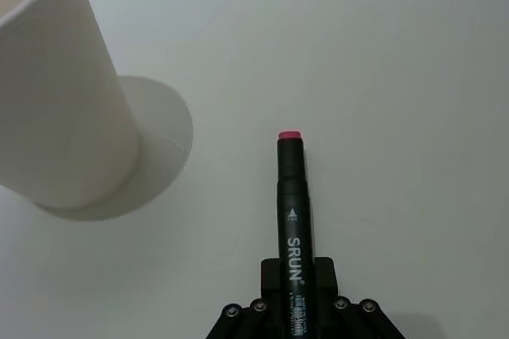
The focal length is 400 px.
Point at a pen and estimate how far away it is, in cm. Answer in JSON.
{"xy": [292, 203], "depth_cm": 17.4}
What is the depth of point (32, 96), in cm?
12.9
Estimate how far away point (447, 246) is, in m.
0.195
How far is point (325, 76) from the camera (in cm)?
25.0
